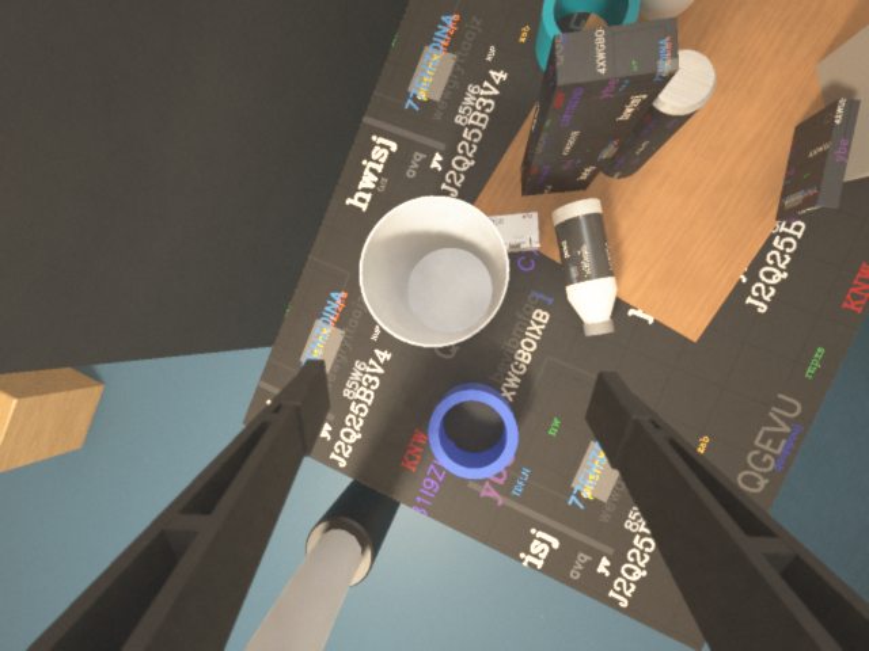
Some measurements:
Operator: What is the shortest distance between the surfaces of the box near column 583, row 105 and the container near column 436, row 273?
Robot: 8.2cm
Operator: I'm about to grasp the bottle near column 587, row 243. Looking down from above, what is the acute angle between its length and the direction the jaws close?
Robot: 77 deg
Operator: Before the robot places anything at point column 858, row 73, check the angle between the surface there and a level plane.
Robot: 90 deg
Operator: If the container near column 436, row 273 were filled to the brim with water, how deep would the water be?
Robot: 15.3cm
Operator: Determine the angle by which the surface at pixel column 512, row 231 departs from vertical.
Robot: 90 deg
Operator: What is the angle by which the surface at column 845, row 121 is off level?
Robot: 0 deg
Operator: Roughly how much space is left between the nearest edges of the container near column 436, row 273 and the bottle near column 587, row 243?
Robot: 7.5cm
